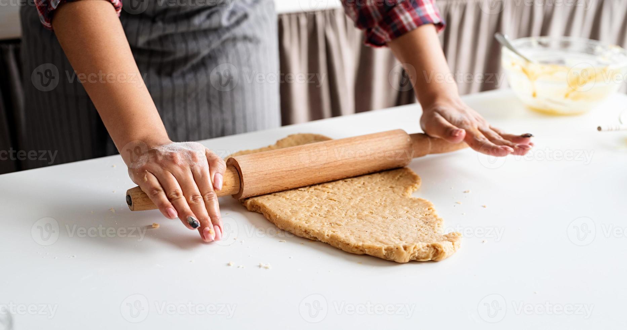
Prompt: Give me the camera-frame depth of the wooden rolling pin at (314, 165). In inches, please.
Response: 33.7 inches.

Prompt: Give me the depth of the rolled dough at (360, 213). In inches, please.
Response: 32.0 inches.

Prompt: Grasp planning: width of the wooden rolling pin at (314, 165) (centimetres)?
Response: 4.4 centimetres.

